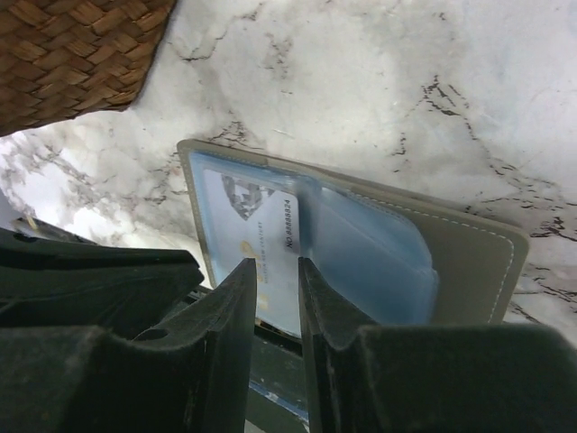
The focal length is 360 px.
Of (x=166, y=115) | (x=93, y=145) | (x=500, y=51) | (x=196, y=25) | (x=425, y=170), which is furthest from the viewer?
(x=93, y=145)

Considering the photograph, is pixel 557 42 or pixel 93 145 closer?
pixel 557 42

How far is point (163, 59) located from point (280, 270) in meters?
0.117

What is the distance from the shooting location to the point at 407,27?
101 mm

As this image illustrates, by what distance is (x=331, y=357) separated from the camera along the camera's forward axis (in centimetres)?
4.3

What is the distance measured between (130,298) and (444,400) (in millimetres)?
169

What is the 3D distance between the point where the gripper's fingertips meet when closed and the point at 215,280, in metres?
0.083

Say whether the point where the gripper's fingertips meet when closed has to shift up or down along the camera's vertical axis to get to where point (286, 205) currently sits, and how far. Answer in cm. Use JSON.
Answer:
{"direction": "up", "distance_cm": 2.5}

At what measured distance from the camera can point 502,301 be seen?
11.8 cm

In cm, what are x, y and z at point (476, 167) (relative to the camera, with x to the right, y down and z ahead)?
(5.6, -1.6, 10.7)

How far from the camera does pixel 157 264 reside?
0.594 feet

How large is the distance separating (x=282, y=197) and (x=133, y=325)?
10.3cm

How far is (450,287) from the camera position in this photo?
0.126 meters

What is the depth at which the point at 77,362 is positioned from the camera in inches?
1.27

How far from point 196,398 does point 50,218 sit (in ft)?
1.512

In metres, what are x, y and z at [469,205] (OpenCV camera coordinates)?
(0.058, -0.004, 0.114)

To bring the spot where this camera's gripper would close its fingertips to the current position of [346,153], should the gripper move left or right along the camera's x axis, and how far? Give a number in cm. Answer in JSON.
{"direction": "right", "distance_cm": 2.7}

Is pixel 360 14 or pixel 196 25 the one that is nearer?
pixel 360 14

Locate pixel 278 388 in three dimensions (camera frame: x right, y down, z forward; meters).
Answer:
(-0.010, 0.127, 0.264)

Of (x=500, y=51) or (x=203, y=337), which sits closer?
(x=203, y=337)

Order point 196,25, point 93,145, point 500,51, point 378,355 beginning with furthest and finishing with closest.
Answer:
point 93,145 > point 196,25 > point 500,51 > point 378,355

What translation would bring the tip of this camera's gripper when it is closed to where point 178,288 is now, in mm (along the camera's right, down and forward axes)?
(-54, 17, 39)

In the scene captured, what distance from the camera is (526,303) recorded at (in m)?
0.117

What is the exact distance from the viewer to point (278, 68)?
133 mm

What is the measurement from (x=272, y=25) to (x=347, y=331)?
0.108 meters

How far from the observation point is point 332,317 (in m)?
0.084
